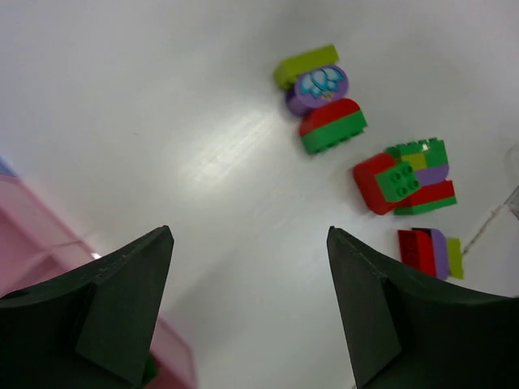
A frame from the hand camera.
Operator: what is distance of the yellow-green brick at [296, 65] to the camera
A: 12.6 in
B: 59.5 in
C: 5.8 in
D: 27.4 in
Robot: A
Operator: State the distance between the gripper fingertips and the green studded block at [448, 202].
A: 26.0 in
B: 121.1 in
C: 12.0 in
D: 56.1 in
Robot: C
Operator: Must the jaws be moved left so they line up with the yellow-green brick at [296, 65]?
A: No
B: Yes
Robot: A
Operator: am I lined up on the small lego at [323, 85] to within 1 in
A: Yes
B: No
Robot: B
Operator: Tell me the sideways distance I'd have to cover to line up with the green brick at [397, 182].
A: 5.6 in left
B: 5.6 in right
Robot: B
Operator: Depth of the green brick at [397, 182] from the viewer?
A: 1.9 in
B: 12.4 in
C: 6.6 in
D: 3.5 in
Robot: B
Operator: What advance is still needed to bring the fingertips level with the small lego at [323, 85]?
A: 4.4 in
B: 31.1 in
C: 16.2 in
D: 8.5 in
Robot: D
